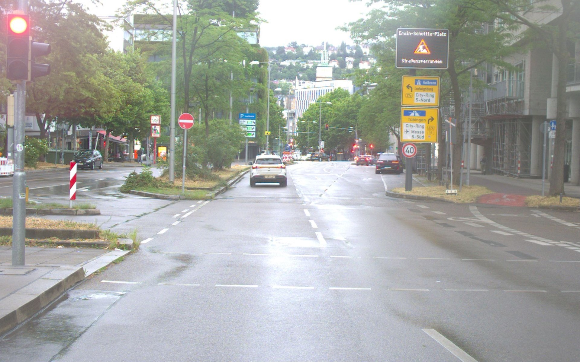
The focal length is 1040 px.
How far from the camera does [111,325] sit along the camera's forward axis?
9775mm

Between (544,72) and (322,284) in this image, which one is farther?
(544,72)

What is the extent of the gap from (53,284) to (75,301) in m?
0.31

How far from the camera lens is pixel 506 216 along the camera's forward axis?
30165mm

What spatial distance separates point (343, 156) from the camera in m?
42.2

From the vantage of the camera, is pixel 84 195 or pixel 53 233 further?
pixel 84 195

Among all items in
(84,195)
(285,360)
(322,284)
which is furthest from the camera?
(84,195)

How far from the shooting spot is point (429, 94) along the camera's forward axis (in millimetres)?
41653

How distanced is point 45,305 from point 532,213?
23575 millimetres

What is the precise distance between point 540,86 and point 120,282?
56.8 metres

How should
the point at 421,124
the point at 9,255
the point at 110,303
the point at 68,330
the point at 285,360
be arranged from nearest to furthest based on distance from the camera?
the point at 285,360 → the point at 68,330 → the point at 110,303 → the point at 9,255 → the point at 421,124

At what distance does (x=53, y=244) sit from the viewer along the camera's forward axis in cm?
1665

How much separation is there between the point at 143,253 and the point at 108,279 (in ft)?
11.6

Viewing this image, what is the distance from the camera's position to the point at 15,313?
9.26 metres

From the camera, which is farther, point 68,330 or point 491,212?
point 491,212

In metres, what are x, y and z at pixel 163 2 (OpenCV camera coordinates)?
(-5.68, -7.93, 47.15)

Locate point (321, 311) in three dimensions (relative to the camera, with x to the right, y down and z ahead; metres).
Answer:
(0.35, 1.40, 10.84)

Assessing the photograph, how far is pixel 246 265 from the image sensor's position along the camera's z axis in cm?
1512

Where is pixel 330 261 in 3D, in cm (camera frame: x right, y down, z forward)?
(66, 129, 1602)

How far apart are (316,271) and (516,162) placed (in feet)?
203

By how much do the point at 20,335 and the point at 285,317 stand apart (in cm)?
266

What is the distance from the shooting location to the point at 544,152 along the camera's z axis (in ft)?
218

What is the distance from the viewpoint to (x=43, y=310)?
10.1m
